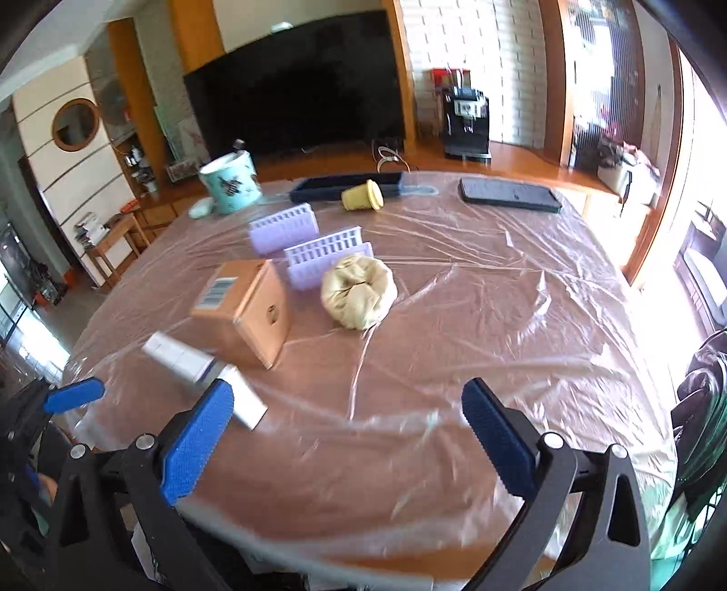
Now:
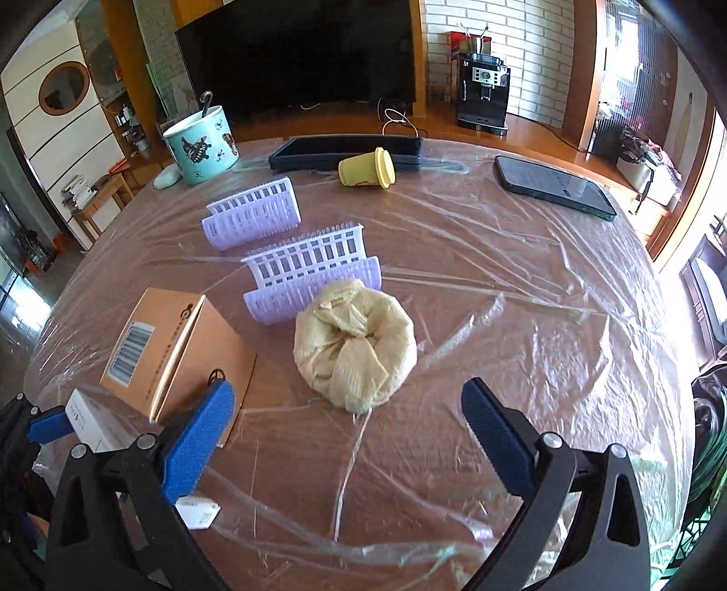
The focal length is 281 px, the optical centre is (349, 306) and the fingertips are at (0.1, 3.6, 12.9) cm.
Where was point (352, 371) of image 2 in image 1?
[357, 299]
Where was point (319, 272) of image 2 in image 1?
[334, 254]
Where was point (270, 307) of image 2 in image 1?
[303, 278]
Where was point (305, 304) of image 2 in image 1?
[327, 270]
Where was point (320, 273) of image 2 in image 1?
[335, 255]
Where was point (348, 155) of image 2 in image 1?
[347, 187]
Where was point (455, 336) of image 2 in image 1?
[424, 289]
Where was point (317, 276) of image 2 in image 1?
[333, 256]
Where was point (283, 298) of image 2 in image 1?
[312, 271]
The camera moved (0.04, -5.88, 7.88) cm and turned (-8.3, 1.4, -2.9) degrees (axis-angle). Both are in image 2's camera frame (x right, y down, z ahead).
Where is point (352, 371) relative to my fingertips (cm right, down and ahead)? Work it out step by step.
Match in image 1: (357, 299)
Lens distortion: small
Without the rotation = (357, 299) rotated by (8.3, -1.4, 2.9) degrees = (352, 258)
Disparity in y = 258 − 371 = -113 px
Pixels from centre = 258 − 306 = -48 px
Depth = (focal length × move down − pixels from centre × move ahead) / disparity = (281 × (-5.88) − (-48) × 7.88) / (-113) = (-1652.28 − (-378.24)) / (-113) = -1274.04 / (-113) = 11.3 cm
Right of the camera = (x − centre x) × depth / focal length = (352 − 349) × 11.3 / 281 = 0.1 cm
Down from the camera = (y − centre y) × depth / focal length = (371 − 306) × 11.3 / 281 = 2.6 cm
From the fingertips = (right, down, depth) − fingertips = (0.1, 2.6, 11.3) − (0.1, 3.6, 12.9) = (0.0, -1.0, -1.6) cm
Between the fingers? maybe
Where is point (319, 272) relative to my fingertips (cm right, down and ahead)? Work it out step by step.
Match in image 1: (334, 254)
Lens distortion: small
Without the rotation = (334, 254) rotated by (8.3, -1.4, 2.9) degrees = (330, 209)
Disparity in y = 209 − 272 = -63 px
Pixels from centre = 209 − 306 = -97 px
Depth = (focal length × move down − pixels from centre × move ahead) / disparity = (281 × (-5.88) − (-97) × 7.88) / (-63) = (-1652.28 − (-764.36)) / (-63) = -887.92 / (-63) = 14.1 cm
Right of the camera = (x − centre x) × depth / focal length = (319 − 349) × 14.1 / 281 = -1.5 cm
Down from the camera = (y − centre y) × depth / focal length = (272 − 306) × 14.1 / 281 = -1.7 cm
From the fingertips = (right, down, depth) − fingertips = (-1.5, -1.7, 14.1) − (0.1, 3.6, 12.9) = (-1.6, -5.3, 1.2) cm
Between the fingers? no
